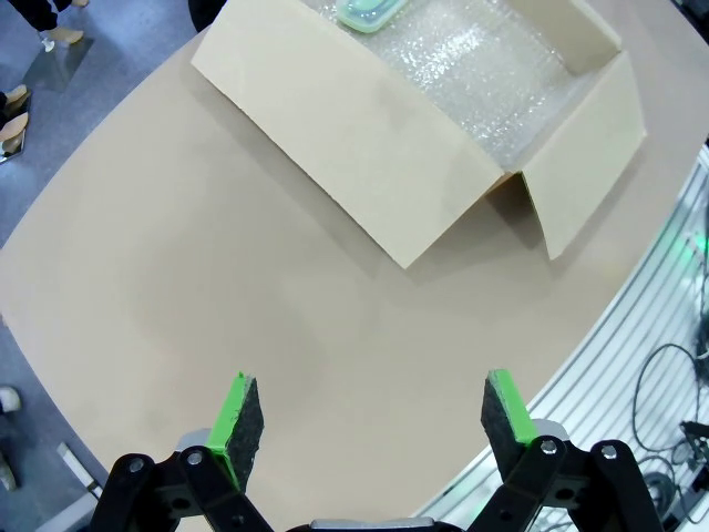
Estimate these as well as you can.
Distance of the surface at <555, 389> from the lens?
53.0 centimetres, roughly.

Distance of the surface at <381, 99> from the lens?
33.3 centimetres, roughly.

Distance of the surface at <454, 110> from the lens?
41.0 centimetres, roughly.

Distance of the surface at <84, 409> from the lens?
38.5 centimetres, roughly.

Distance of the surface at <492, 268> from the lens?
40.9 centimetres, roughly.

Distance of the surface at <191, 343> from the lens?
39.5 centimetres, roughly.

